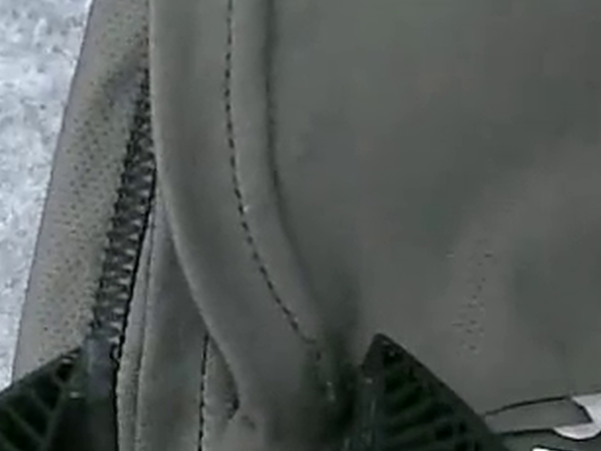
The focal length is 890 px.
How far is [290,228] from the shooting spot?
0.448 feet

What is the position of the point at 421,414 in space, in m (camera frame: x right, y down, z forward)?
(0.015, 0.023, 0.114)

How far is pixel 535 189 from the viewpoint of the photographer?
145mm

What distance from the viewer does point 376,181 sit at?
0.139 meters

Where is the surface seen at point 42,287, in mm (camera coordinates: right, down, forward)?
(-41, 10, 137)

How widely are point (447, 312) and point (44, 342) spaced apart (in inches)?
2.51

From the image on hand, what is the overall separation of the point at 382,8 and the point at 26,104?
0.057m

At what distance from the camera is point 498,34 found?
0.455 ft

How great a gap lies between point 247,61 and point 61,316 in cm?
4.9

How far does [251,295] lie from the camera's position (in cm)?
13.4

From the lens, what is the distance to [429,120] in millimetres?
139

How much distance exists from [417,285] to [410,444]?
0.040 m

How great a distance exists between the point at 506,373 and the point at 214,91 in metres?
0.065

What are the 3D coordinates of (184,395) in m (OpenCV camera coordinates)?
(-0.018, 0.027, 0.141)

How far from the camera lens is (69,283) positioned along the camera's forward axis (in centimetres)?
13.5

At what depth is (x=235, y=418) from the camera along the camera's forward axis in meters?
0.140

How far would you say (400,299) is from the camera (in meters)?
0.144
